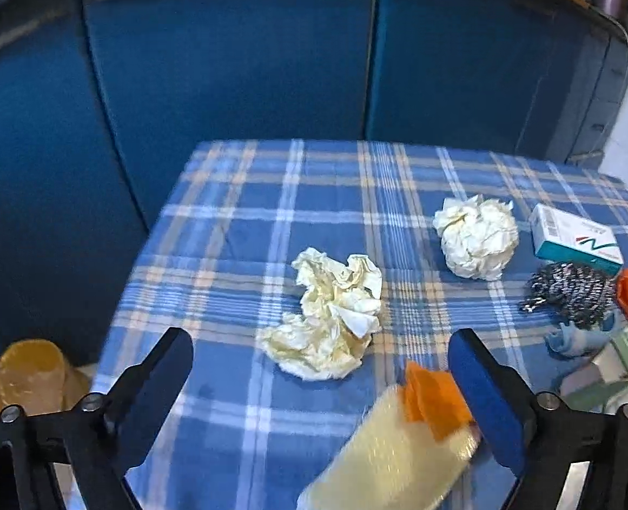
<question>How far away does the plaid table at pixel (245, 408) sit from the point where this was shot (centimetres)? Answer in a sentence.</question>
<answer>Relative to the camera, the plaid table at pixel (245, 408) sits at a depth of 15.8 cm.</answer>
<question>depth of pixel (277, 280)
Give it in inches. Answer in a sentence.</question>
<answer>The estimated depth of pixel (277, 280) from the camera is 8.4 in.</answer>
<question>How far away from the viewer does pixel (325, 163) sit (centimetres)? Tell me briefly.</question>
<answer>The distance from the camera to pixel (325, 163) is 30.2 cm.</answer>
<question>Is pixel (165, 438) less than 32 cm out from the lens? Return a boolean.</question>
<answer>True</answer>
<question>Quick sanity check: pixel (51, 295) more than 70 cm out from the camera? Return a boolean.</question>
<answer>False</answer>
